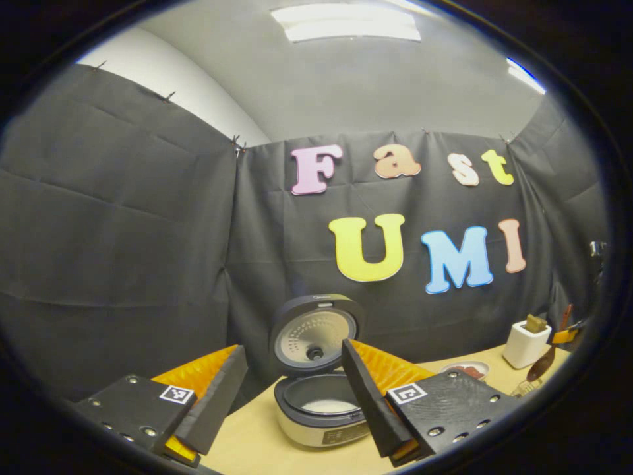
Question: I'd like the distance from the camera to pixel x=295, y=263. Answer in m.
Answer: 0.994m

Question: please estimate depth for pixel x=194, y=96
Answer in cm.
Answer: 130.9cm

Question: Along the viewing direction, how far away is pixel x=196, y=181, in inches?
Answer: 37.2in

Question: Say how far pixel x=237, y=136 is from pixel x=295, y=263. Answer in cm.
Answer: 119.3cm

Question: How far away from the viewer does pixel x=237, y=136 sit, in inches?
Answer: 53.3in

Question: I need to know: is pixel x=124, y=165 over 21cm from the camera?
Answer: yep

